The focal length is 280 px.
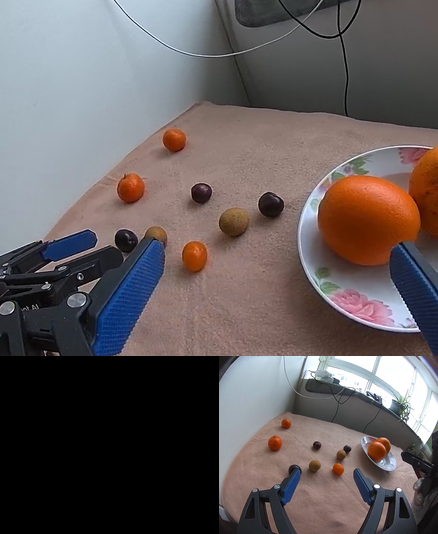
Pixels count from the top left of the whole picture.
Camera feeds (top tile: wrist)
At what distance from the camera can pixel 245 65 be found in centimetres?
59.8

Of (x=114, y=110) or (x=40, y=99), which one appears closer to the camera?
(x=40, y=99)

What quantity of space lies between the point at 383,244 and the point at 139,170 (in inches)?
14.88

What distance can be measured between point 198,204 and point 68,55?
0.303m

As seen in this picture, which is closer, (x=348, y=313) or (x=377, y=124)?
(x=348, y=313)

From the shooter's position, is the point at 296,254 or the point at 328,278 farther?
the point at 296,254

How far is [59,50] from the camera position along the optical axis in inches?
13.82

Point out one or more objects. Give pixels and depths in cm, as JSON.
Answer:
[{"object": "peach cloth", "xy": [273, 355], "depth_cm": 17.1}, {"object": "plate", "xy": [365, 309], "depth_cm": 14.8}]

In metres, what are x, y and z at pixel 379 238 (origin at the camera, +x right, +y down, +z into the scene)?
(0.101, 0.041, 0.158)

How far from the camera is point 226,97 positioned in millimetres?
624

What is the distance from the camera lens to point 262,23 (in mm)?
488

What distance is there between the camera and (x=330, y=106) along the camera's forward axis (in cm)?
50.1

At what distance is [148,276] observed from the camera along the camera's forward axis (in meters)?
0.102

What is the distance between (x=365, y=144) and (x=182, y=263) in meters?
0.241

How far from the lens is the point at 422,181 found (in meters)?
0.167

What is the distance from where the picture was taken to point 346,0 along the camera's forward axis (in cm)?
34.8

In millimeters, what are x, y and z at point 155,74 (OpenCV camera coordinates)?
(-121, -185, 486)

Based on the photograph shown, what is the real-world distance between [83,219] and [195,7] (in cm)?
44.4
